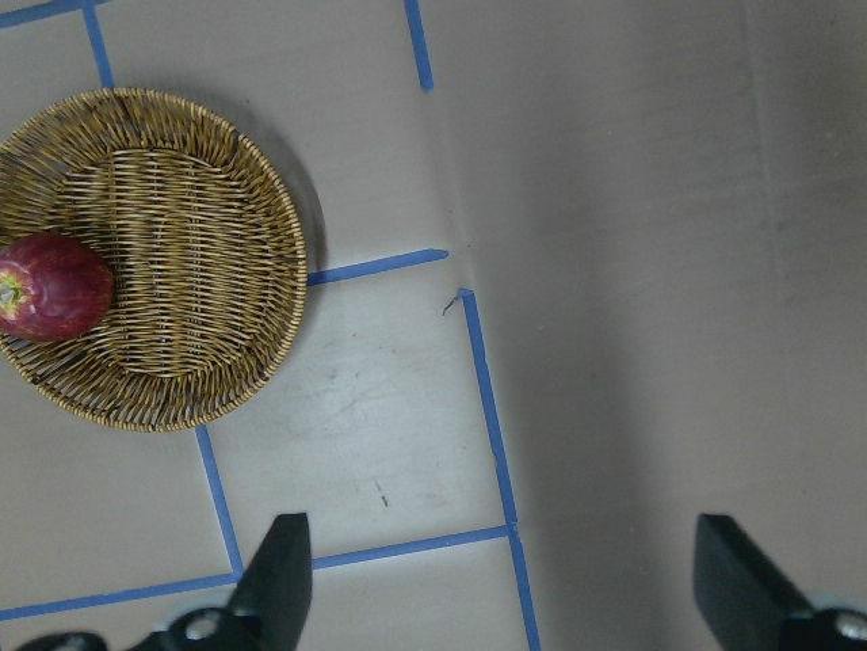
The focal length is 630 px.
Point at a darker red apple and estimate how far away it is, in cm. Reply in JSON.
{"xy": [56, 284], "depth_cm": 42.7}
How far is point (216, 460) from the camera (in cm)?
51.4
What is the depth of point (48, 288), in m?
0.425
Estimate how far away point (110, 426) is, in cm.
51.3
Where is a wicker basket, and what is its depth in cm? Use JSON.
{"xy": [133, 172], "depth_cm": 47.5}
